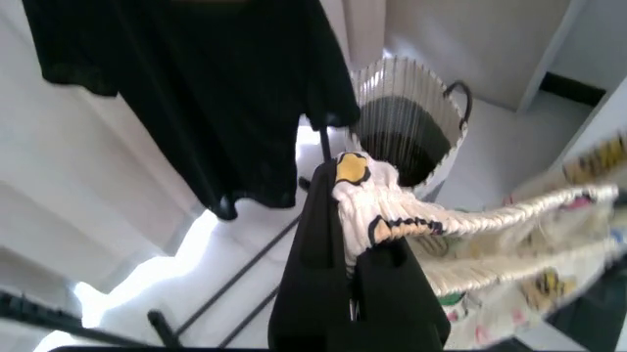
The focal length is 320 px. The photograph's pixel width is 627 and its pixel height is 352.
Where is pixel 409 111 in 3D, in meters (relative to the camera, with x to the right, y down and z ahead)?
(0.345, -0.236, 1.125)

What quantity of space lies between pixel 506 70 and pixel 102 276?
5.680ft

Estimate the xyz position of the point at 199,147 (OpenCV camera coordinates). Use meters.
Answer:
(-0.239, -0.067, 0.680)

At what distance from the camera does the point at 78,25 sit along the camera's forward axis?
505mm

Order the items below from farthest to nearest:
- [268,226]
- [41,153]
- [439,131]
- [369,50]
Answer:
1. [369,50]
2. [268,226]
3. [439,131]
4. [41,153]

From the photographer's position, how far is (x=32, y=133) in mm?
726

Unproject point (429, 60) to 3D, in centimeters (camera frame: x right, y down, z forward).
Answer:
(57.2, -57.6, 153.7)

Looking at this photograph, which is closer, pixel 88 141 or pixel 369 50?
pixel 88 141

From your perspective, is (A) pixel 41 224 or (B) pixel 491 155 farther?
(B) pixel 491 155

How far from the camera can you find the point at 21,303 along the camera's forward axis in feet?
1.69

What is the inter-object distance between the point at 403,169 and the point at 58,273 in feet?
3.96

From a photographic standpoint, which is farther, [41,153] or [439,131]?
[439,131]

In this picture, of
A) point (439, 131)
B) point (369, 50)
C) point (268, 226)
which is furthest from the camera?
point (369, 50)

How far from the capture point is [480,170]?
1.24m

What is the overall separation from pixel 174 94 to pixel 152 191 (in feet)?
1.83

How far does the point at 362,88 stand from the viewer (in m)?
1.03

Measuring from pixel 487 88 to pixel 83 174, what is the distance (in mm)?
1565

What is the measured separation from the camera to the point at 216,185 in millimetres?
777

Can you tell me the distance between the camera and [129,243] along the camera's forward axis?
105.1cm

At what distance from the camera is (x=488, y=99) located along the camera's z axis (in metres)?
1.44

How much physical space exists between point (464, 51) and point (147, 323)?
164.7 cm

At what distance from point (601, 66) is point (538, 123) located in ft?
0.92

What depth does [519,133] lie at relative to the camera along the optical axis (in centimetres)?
131.6
